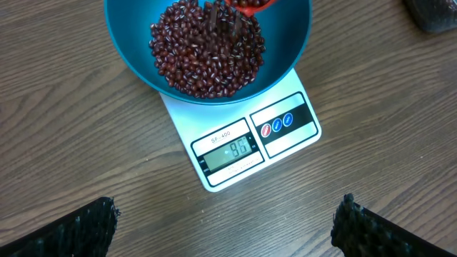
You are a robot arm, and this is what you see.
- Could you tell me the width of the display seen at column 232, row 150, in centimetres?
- 1.9 cm
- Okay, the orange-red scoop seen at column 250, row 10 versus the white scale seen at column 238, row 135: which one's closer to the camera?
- the orange-red scoop
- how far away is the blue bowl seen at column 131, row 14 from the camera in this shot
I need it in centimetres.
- 21.1 cm
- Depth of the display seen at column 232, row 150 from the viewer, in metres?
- 0.260 m
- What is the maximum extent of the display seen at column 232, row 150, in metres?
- 0.052 m
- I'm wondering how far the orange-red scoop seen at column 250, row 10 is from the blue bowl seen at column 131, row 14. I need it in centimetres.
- 11.8 cm
